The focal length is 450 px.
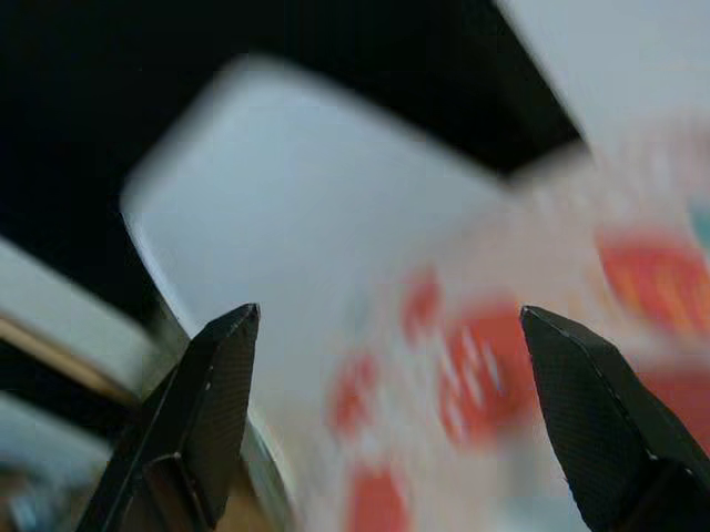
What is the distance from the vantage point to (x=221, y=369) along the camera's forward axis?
8.4 centimetres

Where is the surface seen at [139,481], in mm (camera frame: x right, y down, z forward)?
(-31, 31, 64)

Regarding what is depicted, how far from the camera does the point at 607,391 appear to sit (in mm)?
76

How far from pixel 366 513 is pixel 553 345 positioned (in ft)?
0.651

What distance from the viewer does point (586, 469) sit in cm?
8.3

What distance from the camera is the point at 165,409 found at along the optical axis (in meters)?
0.074

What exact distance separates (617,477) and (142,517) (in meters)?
0.074

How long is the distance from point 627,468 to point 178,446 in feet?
0.232

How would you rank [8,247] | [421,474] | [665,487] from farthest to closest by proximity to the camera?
[8,247] → [421,474] → [665,487]

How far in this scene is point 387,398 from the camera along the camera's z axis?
0.978 feet

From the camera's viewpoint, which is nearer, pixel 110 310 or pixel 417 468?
pixel 417 468

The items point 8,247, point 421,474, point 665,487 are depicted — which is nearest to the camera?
point 665,487

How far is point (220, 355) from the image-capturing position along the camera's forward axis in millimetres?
84

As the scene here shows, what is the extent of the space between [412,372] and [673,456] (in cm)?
23.8

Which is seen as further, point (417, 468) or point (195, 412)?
point (417, 468)

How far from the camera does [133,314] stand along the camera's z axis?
2.720 ft

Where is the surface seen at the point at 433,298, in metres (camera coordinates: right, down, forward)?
(0.057, 0.028, 0.333)

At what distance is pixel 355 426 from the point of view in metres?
0.300

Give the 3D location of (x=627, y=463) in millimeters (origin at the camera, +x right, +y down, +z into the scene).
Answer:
(43, 33, 72)

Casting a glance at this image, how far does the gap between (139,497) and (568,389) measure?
7.8cm

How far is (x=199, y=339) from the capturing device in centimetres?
8.8

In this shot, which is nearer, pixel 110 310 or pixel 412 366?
pixel 412 366
